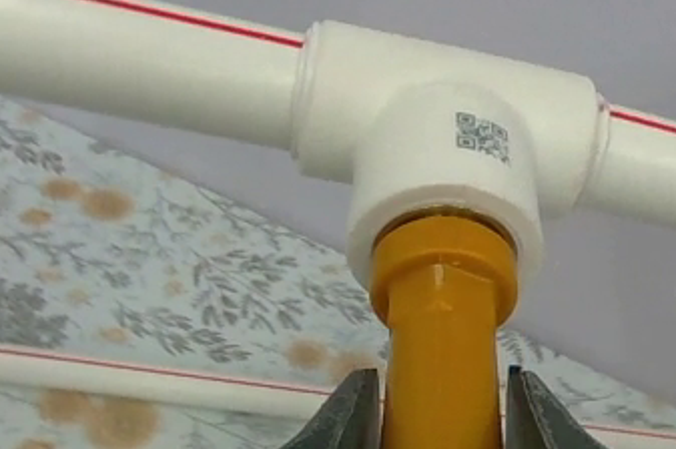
The white pipe located at (664,171) is located 74 mm from the end effector's fingertips.
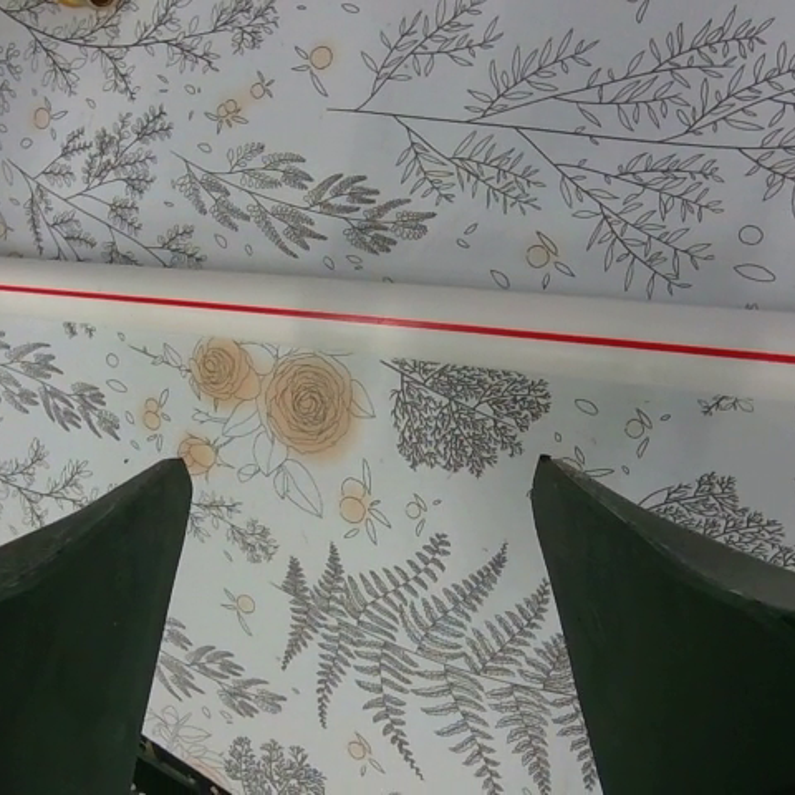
The white pipe is located 80 mm from the end effector's fingertips.
